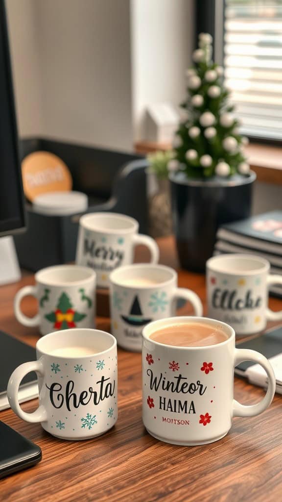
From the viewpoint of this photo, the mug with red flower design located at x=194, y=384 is 3.4 feet away.
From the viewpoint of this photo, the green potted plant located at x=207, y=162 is 4.9 feet away.
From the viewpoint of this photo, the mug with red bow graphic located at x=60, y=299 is 4.2 feet away.
